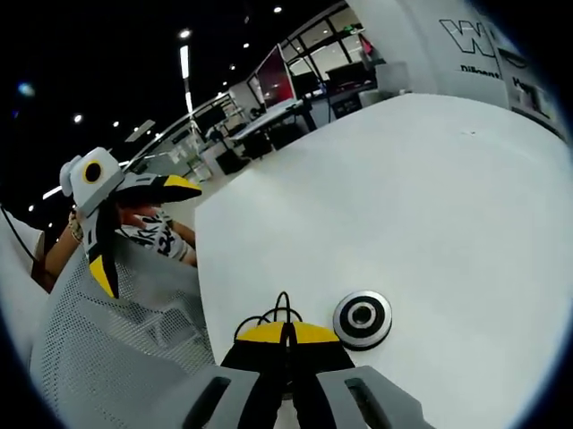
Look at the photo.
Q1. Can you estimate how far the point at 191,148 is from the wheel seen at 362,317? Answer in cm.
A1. Approx. 572.9 cm.

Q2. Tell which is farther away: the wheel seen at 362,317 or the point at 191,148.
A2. The point at 191,148.

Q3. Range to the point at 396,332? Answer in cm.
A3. Approx. 10.5 cm.

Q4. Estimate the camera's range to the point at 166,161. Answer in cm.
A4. Approx. 437.7 cm.

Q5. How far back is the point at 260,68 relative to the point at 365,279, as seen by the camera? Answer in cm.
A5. Approx. 46.9 cm.

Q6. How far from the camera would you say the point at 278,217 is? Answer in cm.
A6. Approx. 27.7 cm.

